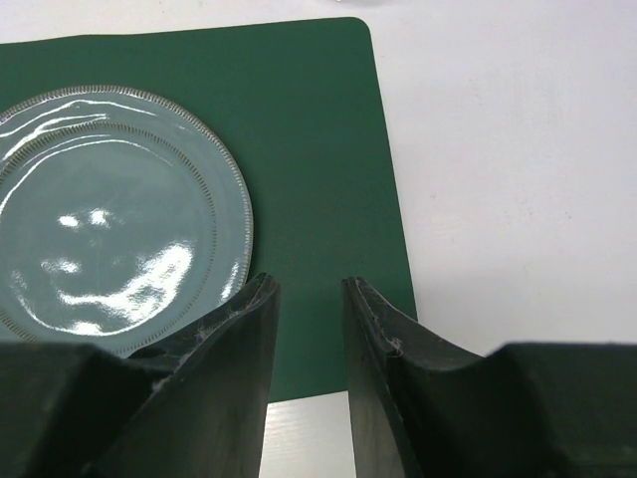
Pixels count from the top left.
### What's the distance from my viewpoint to the spot at pixel (332, 88) (mm)? No need to be exact. Answer in JSON.
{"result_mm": 318}

### I want to know how far the spot at pixel (296, 289) is from the camera. Report lengths in mm. No need to be exact. Answer in JSON.
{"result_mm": 295}

### Distance to the spot at pixel (618, 150) exceeds distance to the spot at pixel (402, 362) by how much (mm)? No need to be exact. Answer in JSON.
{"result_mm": 263}

### Estimate the distance from the camera to the spot at pixel (91, 39). Report lengths in mm. No need to be exact. Answer in JSON.
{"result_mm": 308}

### Could you estimate how far the spot at pixel (335, 241) is from the camera (mm)? No need to be exact. Answer in JSON.
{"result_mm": 302}

### what depth is the spot at pixel (573, 114) at
Report lengths in mm. No need to be exact. Answer in JSON.
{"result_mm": 333}

